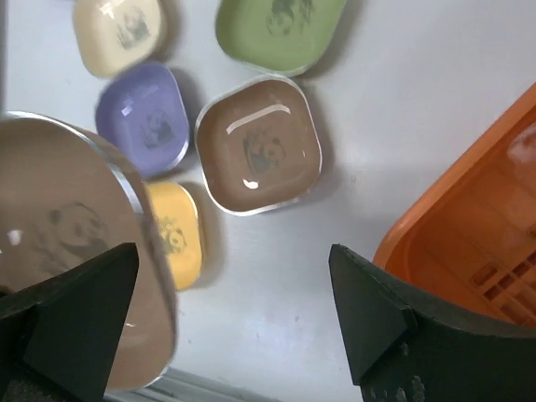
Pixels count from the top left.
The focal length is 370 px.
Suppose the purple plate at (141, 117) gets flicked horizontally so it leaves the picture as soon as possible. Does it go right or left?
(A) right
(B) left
B
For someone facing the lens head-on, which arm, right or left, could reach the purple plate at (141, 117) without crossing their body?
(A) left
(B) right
B
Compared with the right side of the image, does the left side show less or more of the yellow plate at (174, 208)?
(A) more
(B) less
A
